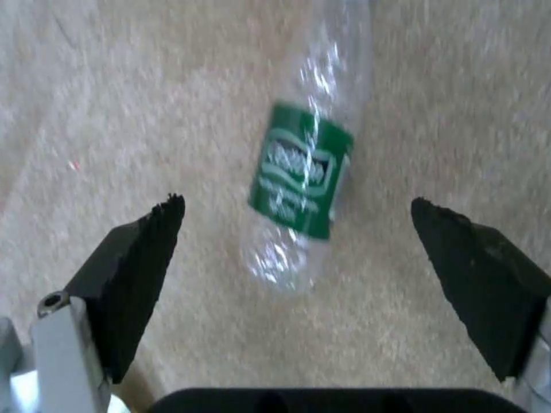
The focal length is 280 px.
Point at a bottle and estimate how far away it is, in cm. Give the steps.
Position in the image: (301, 172)
Edges: (267, 129), (350, 152)
Size in the image = √((350 − 267)² + (152 − 129)²) = 86 px
Physical size ≈ 5.5 cm
Distance from the camera = focal length × physical size ÷ size in the image = 280 × 5.5 ÷ 86 = 17.9 cm
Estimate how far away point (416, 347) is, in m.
0.21
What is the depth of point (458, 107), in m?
0.19
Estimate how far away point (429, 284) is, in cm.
20.5
